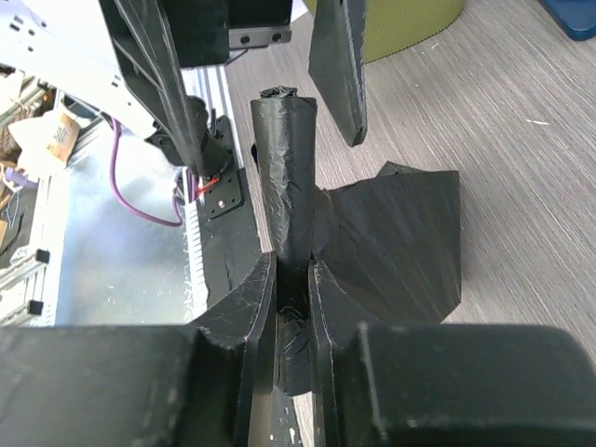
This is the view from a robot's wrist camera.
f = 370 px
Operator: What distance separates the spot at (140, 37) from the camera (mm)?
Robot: 150 millimeters
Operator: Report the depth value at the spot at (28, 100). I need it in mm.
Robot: 1162 millimeters
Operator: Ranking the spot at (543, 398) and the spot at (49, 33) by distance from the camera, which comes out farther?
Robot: The spot at (49, 33)
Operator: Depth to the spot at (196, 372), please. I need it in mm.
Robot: 41 millimeters
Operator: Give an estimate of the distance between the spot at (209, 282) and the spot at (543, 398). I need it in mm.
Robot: 537 millimeters
